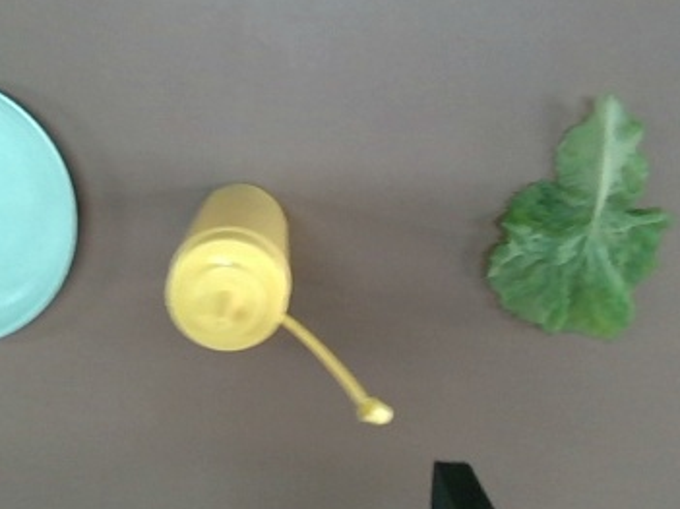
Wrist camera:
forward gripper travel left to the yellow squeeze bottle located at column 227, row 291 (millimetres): 218
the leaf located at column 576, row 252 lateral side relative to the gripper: right
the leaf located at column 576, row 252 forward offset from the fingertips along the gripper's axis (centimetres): 35.9
